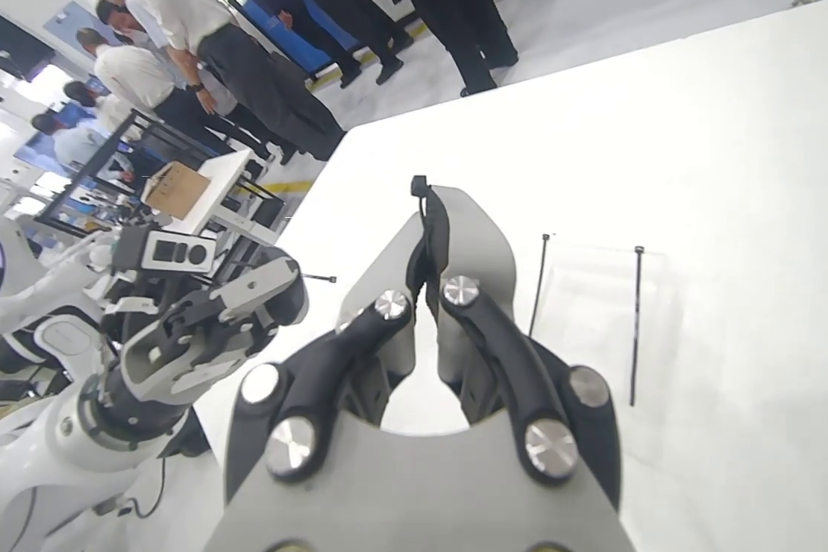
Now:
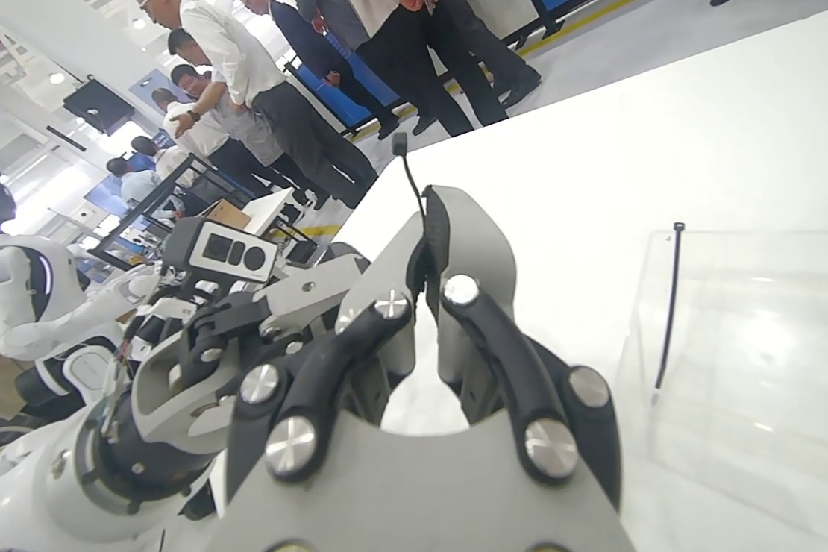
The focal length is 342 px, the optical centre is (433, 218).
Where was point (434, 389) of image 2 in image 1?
hidden
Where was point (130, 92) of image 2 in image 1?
[46, 30]
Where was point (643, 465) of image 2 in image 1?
hidden
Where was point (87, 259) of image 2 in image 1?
[35, 226]
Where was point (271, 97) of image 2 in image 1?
[218, 43]
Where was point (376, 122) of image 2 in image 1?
[337, 68]
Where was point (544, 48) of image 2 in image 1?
out of view
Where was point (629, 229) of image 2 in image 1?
[537, 230]
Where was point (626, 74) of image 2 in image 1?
[585, 26]
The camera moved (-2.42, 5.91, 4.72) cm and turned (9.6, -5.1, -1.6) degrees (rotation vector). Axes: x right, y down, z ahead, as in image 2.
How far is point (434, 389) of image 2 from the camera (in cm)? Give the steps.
Same point in image 1: hidden, so can't triangulate
Depth by eye: about 28.1 cm
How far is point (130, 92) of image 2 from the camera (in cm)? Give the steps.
Same point in image 1: (46, 30)
Lens distortion: too large to triangulate
Depth by eye: about 313.3 cm
